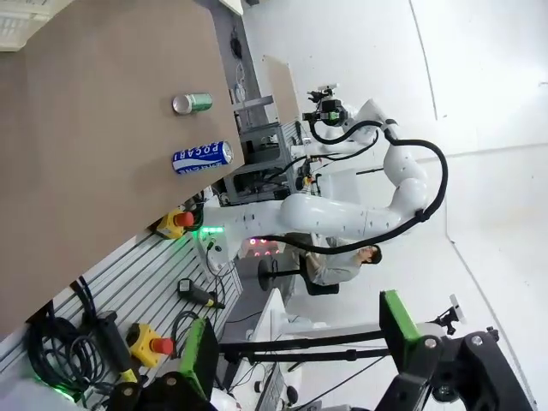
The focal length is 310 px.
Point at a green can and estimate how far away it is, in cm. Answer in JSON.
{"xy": [197, 102], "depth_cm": 71.8}
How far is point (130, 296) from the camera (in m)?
0.656
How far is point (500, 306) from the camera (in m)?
2.431
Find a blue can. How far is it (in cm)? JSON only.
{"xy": [216, 154], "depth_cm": 64.4}
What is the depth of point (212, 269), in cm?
101.4
